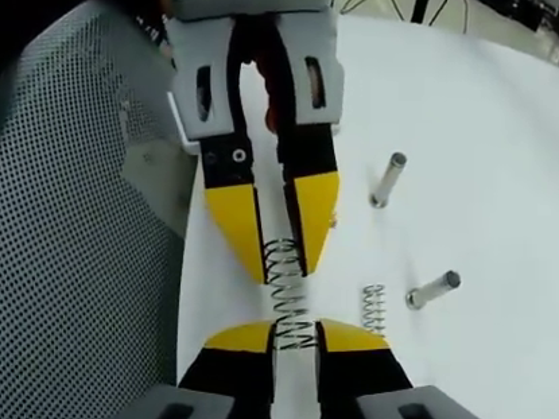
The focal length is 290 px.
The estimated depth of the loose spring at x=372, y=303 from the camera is 7.6 inches.
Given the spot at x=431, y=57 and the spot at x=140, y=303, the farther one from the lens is the spot at x=431, y=57.
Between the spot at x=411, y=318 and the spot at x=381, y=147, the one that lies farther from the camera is the spot at x=381, y=147.
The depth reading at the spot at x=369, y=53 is 14.1 inches.
